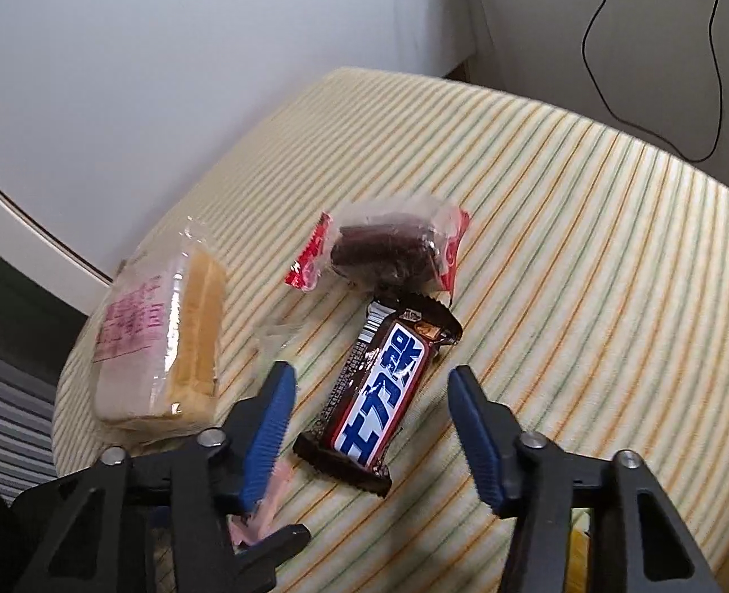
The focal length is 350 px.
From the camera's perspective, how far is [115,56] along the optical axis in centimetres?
17.1

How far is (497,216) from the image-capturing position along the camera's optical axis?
157 millimetres

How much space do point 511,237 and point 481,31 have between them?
49.2cm

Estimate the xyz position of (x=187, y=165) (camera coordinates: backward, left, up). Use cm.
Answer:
(-27.9, 16.6, 12.1)

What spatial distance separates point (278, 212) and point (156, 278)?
0.287 feet

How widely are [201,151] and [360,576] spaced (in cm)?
33.9

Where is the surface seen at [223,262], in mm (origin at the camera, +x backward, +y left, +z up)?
(-204, 88, 21)

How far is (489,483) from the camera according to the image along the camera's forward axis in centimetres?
7.1

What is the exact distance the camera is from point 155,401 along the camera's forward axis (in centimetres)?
13.0

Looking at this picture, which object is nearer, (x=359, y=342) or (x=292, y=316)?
(x=359, y=342)

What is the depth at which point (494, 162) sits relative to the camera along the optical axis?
6.82 inches

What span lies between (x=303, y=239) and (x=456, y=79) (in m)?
0.509

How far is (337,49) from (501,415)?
0.389 meters

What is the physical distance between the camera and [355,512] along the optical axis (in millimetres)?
116

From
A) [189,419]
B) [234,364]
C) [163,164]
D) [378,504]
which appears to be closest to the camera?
[378,504]

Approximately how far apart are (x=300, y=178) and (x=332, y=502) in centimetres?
18.9

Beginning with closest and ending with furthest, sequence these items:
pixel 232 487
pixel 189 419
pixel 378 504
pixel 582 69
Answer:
pixel 232 487 < pixel 378 504 < pixel 189 419 < pixel 582 69

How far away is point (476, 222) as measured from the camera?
0.159 meters

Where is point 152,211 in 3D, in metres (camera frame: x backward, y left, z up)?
(-0.275, 0.198, 0.077)

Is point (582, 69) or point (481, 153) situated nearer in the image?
point (481, 153)

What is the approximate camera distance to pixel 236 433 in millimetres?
82

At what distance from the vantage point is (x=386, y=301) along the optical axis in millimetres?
142

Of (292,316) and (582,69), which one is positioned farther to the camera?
(582,69)
